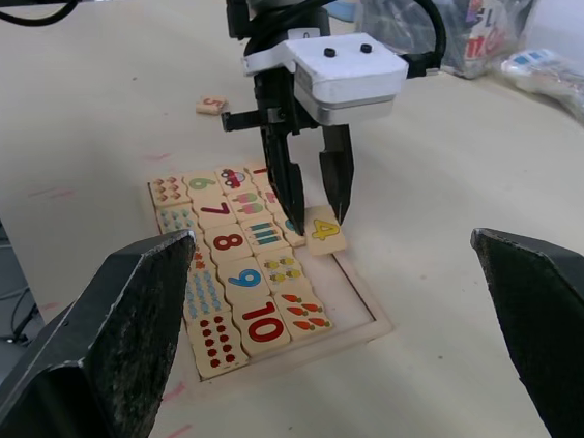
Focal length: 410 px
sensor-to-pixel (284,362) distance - 229 mm.
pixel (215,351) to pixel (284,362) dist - 39 mm.
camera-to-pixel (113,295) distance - 65 mm.
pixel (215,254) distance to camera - 284 mm.
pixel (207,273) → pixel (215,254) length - 18 mm.
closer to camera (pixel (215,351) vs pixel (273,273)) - Pixel (215,351).
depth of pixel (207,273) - 270 mm.
